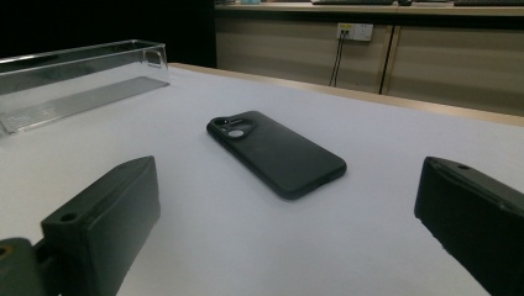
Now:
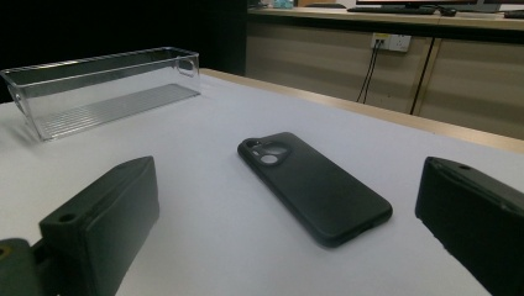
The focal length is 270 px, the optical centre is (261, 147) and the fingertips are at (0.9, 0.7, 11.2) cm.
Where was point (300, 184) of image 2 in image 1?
[264, 151]
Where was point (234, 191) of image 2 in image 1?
[203, 163]
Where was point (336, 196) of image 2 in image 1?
[297, 158]
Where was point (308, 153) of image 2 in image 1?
[272, 126]
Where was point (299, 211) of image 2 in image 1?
[263, 172]
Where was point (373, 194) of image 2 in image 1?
[330, 154]
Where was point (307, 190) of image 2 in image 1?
[270, 155]
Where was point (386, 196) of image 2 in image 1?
[341, 155]
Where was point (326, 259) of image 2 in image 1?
[288, 209]
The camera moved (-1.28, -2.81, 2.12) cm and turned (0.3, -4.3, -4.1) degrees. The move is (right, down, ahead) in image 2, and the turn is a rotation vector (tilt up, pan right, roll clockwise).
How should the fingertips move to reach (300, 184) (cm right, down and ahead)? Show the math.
Same point in image 1: (264, 151)
Lens distortion: small
With the camera's turn undone = (264, 151) rotated by (-0.3, 4.3, 4.1) degrees = (284, 153)
Disparity in y = 153 - 184 = -31 px
Pixels from centre = 153 - 147 = 6 px
Depth = (focal length * move down - pixels from centre * move ahead) / disparity = (270 * (-2.81) - 6 * 2.12) / (-31) = (-758.7 - 12.72) / (-31) = -771.42 / (-31) = 24.9 cm
Right of the camera = (x - centre x) * depth / focal length = (300 - 261) * 24.9 / 270 = 3.6 cm
Down from the camera = (y - centre y) * depth / focal length = (184 - 147) * 24.9 / 270 = 3.4 cm
From the fingertips = (right, down, depth) - fingertips = (3.6, 3.4, 24.9) - (0.9, 0.7, 11.2) = (2.7, 2.7, 13.7) cm
Between the fingers? no
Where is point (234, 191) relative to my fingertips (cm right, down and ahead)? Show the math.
Same point in image 1: (203, 163)
Lens distortion: small
With the camera's turn undone = (203, 163) rotated by (-0.3, 4.3, 4.1) degrees = (223, 161)
Disparity in y = 161 - 191 = -30 px
Pixels from centre = 161 - 147 = 14 px
Depth = (focal length * move down - pixels from centre * move ahead) / disparity = (270 * (-2.81) - 14 * 2.12) / (-30) = (-758.7 - 29.68) / (-30) = -788.38 / (-30) = 26.3 cm
Right of the camera = (x - centre x) * depth / focal length = (234 - 261) * 26.3 / 270 = -2.6 cm
Down from the camera = (y - centre y) * depth / focal length = (191 - 147) * 26.3 / 270 = 4.3 cm
From the fingertips = (right, down, depth) - fingertips = (-2.6, 4.3, 26.3) - (0.9, 0.7, 11.2) = (-3.5, 3.6, 15.1) cm
Between the fingers? no
